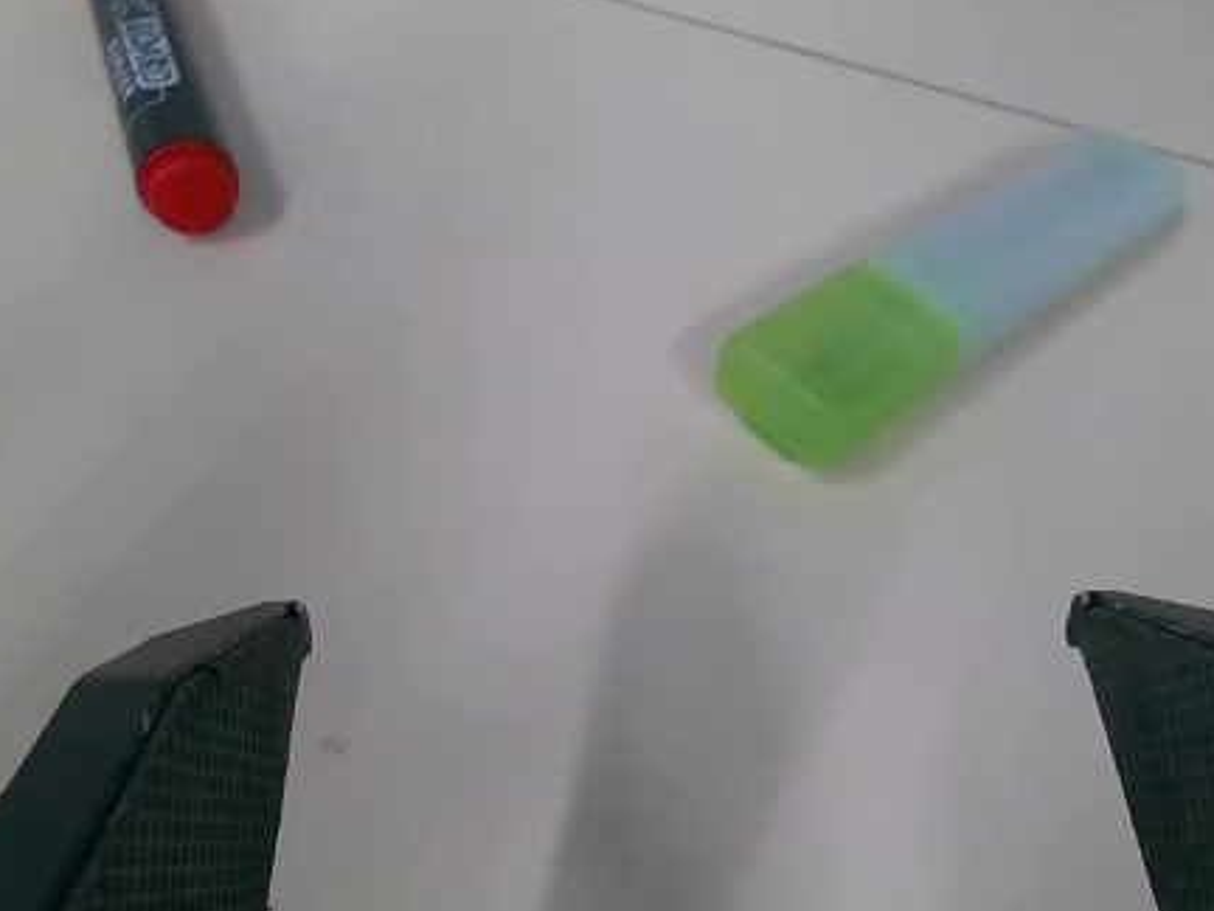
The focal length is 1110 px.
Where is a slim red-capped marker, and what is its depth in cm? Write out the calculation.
Location: (189, 181)
Opposite edges: (110, 73), (189, 53)
Apparent size = sqrt((189 - 110)**2 + (73 - 53)**2) = 81 px
Physical size ~ 1.6 cm
Depth = focal length * physical size / apparent size = 1110 * 1.6 / 81 = 21.9 cm
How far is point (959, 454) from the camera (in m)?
0.191
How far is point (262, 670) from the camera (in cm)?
9.0
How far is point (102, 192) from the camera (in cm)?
21.5
